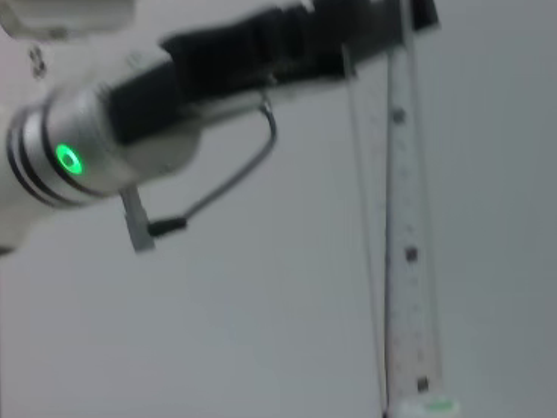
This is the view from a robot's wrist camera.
How far off is the point at (18, 309) from whoever took this picture in cm? No need to be exact.
About 87 cm.
Can you tell how far the point at (226, 164) is from the camera in cm? No need to be exact.
About 94 cm.
What distance is the point at (492, 120) from the camera at in cm? No need to be exact.
About 82 cm.
